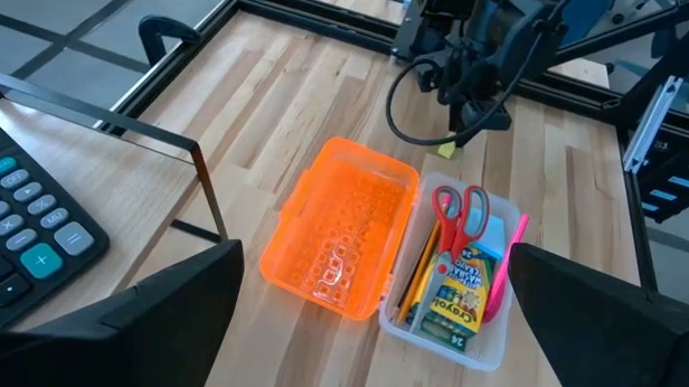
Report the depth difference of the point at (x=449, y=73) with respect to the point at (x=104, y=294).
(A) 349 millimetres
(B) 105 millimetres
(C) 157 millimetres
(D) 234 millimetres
(D) 234 millimetres
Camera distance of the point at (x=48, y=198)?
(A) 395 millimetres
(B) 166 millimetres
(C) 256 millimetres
(C) 256 millimetres
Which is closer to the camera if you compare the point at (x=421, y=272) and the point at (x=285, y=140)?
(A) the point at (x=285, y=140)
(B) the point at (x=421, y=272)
(B) the point at (x=421, y=272)
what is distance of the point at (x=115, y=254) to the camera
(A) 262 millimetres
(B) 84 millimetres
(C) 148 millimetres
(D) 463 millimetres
(A) 262 millimetres
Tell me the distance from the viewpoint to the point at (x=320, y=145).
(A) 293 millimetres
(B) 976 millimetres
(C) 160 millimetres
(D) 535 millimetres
(D) 535 millimetres
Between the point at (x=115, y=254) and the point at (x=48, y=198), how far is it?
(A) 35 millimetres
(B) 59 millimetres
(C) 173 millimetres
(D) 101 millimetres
(B) 59 millimetres
